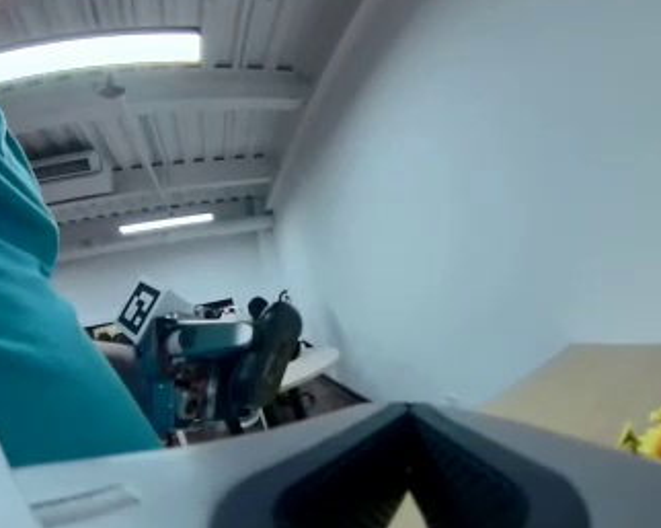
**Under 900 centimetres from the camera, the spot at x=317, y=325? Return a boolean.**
true

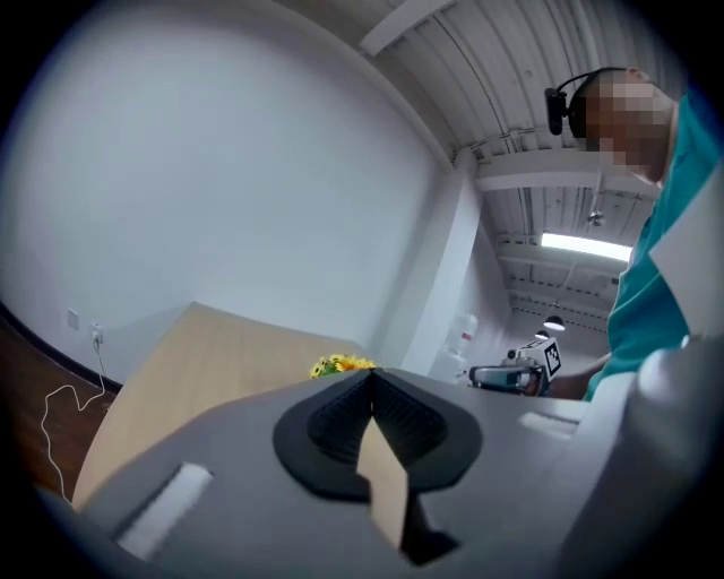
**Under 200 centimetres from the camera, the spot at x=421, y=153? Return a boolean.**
true

